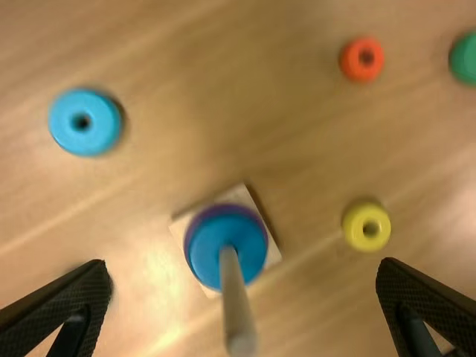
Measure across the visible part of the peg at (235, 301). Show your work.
True size ≈ 1.3 cm
Opposite edges: (222, 303), (248, 300)
Size in the image = sqrt((248 - 222)^2 + (303 - 300)^2) = 26 px
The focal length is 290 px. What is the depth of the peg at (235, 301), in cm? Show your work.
Depth = focal length * true size / size in the image = 290 * 1.3 / 26 = 14.5 cm
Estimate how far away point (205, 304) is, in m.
0.301
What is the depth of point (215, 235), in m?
0.239
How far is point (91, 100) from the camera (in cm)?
26.3
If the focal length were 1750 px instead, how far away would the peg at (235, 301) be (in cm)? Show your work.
Depth = focal length * true size / size in the image = 1750 * 1.3 / 26 = 87.5 cm
